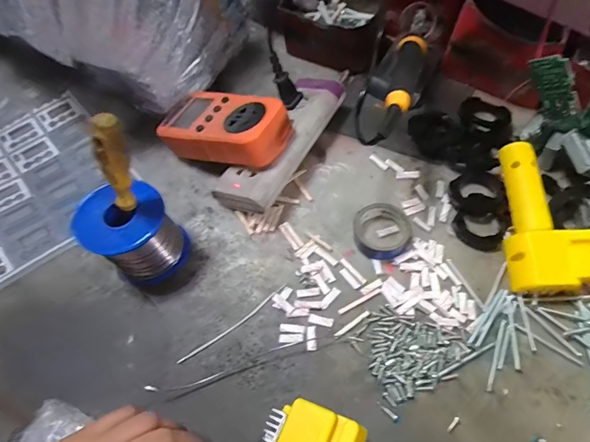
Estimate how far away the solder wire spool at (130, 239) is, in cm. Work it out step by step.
Endpoints: (87, 194), (182, 264)
True span ≈ 9.8 cm
Span in pixels = √((182 - 87)² + (264 - 194)²) = 118 px
Focal length ≈ 370 px
Depth = focal length · true span / span in pixels = 370 · 9.8 / 118 = 30.7 cm
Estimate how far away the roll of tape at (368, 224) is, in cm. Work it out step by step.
Endpoints: (352, 231), (412, 231)
True span ≈ 5.7 cm
Span in pixels = 412 - 352 = 60 px
Depth = focal length · true span / span in pixels = 370 · 5.7 / 60 = 35.1 cm
